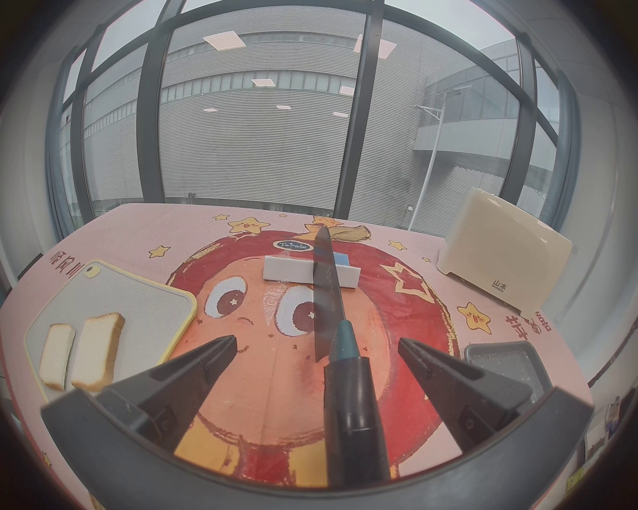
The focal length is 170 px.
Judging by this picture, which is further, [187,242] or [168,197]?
[168,197]

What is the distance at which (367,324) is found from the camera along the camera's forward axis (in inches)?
6.55

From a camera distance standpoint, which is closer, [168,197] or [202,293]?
[202,293]

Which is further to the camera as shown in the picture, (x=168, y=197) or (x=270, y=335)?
(x=168, y=197)

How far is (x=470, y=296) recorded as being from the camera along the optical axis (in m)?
0.222

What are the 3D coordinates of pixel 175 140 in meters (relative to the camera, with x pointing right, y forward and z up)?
(-1.000, 0.876, 0.818)

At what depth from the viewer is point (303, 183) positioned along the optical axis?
1083 millimetres

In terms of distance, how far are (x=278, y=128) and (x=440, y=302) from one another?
1162mm

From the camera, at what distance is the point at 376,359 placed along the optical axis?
0.134 meters

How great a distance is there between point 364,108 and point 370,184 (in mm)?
446

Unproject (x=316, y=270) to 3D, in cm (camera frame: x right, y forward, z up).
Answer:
(0.0, 18.7, -1.6)

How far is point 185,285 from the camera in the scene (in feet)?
0.563

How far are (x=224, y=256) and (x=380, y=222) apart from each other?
1104 mm

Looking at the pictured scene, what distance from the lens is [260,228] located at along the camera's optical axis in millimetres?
322

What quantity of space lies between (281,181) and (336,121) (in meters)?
0.510

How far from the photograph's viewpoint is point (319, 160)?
1005 mm

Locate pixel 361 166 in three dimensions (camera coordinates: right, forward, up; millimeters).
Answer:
(269, 955, 538)

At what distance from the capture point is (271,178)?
3.487 ft

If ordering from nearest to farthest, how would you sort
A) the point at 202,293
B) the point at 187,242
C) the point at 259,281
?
the point at 202,293 < the point at 259,281 < the point at 187,242

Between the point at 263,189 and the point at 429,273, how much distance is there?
1111 millimetres

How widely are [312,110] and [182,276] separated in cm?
111.5

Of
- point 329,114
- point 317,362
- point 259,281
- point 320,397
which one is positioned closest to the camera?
point 320,397

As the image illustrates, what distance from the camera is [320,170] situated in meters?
1.034
